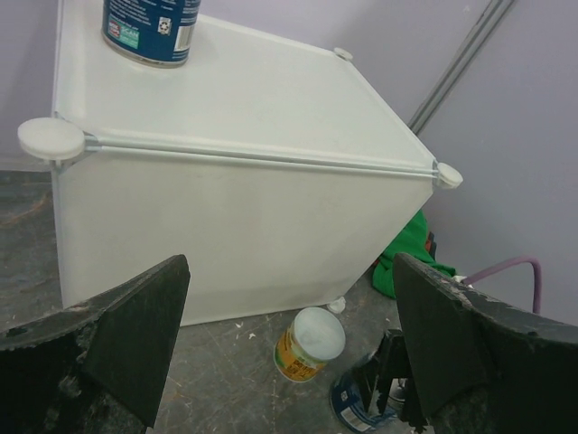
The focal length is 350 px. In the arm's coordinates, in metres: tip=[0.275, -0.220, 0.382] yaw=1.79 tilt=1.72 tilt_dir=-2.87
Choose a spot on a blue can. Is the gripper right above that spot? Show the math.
Blue can: pixel (149, 32)
Going straight down, the gripper lands at: (244, 335)
Offset right in the image ≈ -0.130 m
Offset up in the image ≈ 0.255 m
Image right, in the arm's axes = (cos(yaw), sin(yaw)) = (cos(1.79), sin(1.79)) = (-0.217, 0.976)
Image up, in the arm's axes = (-sin(yaw), cos(yaw)) = (-0.976, -0.217)
Move = offset right × image right + offset up × image up = -0.130 × (-0.217, 0.976) + 0.255 × (-0.976, -0.217) = (-0.221, -0.182) m
Goal = tip + move = (0.275, -0.220) + (-0.221, -0.182) = (0.054, -0.402) m
Length of the move = √((-0.221)² + (-0.182)²) = 0.286 m
Lined up (within 0.02 m)? 0.286 ≥ 0.02, so no
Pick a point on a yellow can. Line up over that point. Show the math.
Yellow can: pixel (313, 339)
Going straight down, the gripper lands at: (244, 335)
Offset right in the image ≈ 0.146 m
Offset up in the image ≈ 0.141 m
Image right, in the arm's axes = (cos(yaw), sin(yaw)) = (cos(1.79), sin(1.79)) = (-0.217, 0.976)
Image up, in the arm's axes = (-sin(yaw), cos(yaw)) = (-0.976, -0.217)
Move = offset right × image right + offset up × image up = 0.146 × (-0.217, 0.976) + 0.141 × (-0.976, -0.217) = (-0.169, 0.112) m
Goal = tip + move = (0.275, -0.220) + (-0.169, 0.112) = (0.106, -0.108) m
Length of the move = √((-0.169)² + 0.112²) = 0.203 m
Lined up before the move (within 0.02 m)? 0.203 ≥ 0.02, so no
